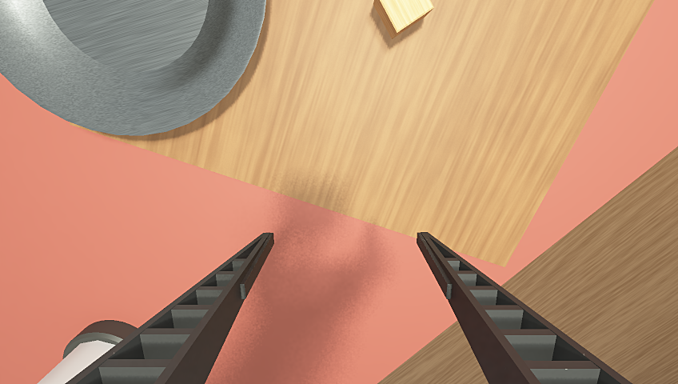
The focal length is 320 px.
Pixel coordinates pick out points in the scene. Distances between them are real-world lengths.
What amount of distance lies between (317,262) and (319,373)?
0.451 feet

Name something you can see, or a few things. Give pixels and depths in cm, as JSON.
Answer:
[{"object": "block", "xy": [401, 14], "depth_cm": 22.1}]

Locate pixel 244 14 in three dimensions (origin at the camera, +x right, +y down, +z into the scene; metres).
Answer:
(-0.070, -0.131, 0.233)

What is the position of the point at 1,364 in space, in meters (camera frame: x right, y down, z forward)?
(-0.384, 0.196, 0.360)

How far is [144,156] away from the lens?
28.6 cm

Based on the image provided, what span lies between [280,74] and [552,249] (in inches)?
45.49

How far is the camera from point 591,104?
0.26 metres

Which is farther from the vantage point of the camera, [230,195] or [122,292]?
[122,292]

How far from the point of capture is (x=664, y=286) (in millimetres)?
1103

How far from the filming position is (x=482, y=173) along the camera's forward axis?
28.1cm

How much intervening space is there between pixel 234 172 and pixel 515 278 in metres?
1.13

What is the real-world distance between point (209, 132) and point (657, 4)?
0.37 meters

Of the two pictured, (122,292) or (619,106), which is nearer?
(619,106)

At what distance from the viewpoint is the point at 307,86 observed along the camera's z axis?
0.26 meters

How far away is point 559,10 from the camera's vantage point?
0.24m

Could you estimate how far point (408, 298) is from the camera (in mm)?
322

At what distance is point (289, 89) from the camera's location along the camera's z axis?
26.5cm

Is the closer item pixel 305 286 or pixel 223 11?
pixel 223 11
